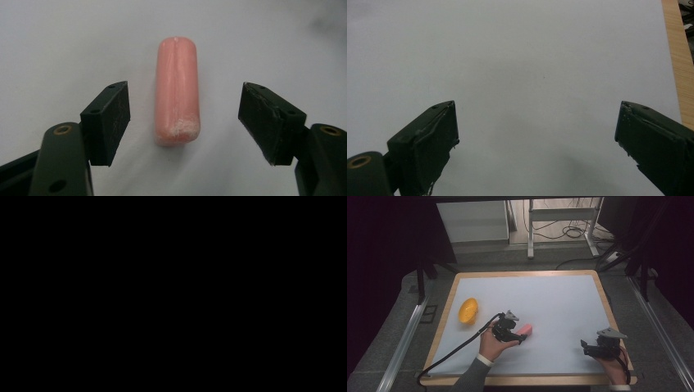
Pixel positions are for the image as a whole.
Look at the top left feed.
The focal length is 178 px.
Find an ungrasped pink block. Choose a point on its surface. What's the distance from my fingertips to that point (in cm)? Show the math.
Where the fingertips would meet: pixel (181, 90), depth ~ 10.8 cm
Ungrasped pink block: pixel (176, 89), depth ~ 11.9 cm
Ahead = object depth - fingertip depth = 11.9 - 10.8 = 1.1 cm
Right of the fingertips ~ -0.3 cm
Down from the fingertips ~ -0.1 cm
Total distance = sqrt(ahead**2 + right**2 + down**2) = sqrt(1.1**2 + (-0.3)**2 + (-0.1)**2) = 1.1 cm
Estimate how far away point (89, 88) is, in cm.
16.8
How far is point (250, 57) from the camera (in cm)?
20.0
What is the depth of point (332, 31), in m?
0.229
